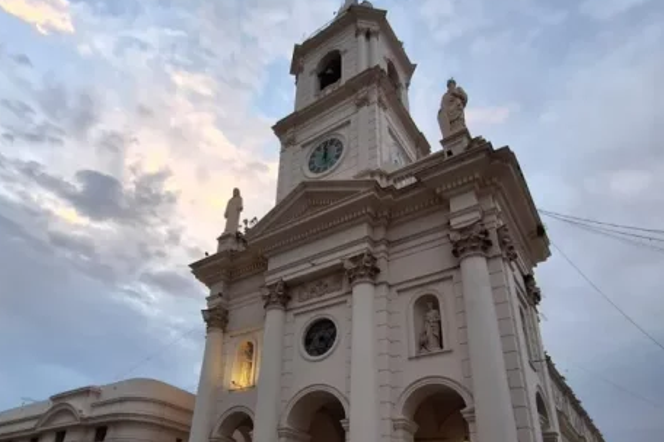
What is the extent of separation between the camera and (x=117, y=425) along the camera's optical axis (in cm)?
2454

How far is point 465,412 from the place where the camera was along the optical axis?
14.1 m

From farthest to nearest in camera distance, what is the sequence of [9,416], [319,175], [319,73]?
[9,416]
[319,73]
[319,175]

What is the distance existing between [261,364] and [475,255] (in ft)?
28.5

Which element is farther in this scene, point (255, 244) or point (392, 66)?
point (392, 66)

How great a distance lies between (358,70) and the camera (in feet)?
82.3

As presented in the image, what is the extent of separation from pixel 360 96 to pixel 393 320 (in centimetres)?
1136

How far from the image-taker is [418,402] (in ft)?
51.5

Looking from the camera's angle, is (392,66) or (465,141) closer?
(465,141)

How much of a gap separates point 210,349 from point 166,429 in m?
7.80

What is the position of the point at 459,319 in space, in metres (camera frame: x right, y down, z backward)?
(3.83, 2.97, -15.54)

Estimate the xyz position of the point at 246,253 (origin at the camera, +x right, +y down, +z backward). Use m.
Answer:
(-3.78, 1.45, -21.99)

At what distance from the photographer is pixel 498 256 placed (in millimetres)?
15662

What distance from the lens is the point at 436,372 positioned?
598 inches

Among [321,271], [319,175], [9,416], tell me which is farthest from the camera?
[9,416]

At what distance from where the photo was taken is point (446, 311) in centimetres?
1595

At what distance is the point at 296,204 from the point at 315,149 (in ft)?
14.5

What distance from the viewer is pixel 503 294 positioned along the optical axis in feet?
49.8

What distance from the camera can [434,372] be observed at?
49.9 ft

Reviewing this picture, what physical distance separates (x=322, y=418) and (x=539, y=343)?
867 centimetres

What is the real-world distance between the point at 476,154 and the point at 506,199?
2206 millimetres

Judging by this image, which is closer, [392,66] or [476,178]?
[476,178]

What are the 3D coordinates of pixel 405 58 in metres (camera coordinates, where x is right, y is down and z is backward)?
(4.15, -9.26, -29.04)
